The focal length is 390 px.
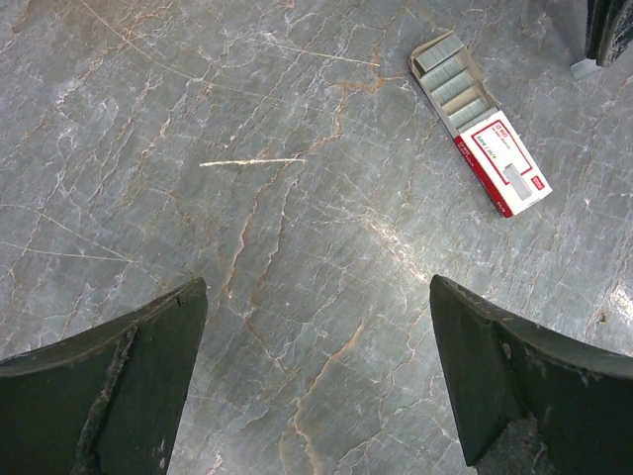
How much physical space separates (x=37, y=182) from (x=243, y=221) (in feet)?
0.42

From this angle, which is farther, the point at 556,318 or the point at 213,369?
the point at 556,318

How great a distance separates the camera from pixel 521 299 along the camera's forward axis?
28.1 centimetres

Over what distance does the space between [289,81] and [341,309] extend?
0.16m

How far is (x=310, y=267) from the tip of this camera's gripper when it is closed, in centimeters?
11.0

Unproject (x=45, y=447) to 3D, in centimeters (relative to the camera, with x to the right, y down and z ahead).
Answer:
(-4.7, 3.6, 6.5)

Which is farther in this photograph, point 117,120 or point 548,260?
point 548,260

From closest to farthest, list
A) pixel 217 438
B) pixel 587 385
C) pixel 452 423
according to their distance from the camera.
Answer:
pixel 587 385 < pixel 217 438 < pixel 452 423

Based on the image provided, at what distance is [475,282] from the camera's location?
27.6 centimetres

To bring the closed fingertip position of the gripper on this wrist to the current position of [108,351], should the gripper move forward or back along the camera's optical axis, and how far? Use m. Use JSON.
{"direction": "back", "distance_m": 0.067}

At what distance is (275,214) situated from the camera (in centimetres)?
25.9

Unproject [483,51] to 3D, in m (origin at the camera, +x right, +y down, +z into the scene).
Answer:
(0.122, -0.141, 0.292)

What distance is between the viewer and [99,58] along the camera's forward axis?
0.816 ft

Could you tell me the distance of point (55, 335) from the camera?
23.3 centimetres

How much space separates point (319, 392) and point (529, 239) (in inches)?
7.36

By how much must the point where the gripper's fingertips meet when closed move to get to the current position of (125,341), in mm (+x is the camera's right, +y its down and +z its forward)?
(-43, 4, -60)

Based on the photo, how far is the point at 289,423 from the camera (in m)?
0.25

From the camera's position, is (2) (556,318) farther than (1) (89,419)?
Yes

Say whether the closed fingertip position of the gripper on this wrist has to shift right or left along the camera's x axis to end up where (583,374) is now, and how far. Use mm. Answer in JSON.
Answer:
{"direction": "right", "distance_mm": 44}

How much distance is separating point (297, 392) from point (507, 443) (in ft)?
0.60

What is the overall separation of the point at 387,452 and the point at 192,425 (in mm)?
129

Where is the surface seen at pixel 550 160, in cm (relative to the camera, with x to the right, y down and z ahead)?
(17.4, -5.9, 29.3)

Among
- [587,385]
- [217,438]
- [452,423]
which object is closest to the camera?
[587,385]

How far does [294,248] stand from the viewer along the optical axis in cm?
25.9

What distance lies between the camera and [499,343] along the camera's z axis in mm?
90

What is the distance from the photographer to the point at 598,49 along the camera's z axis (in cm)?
28.6

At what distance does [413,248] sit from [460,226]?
0.04 meters
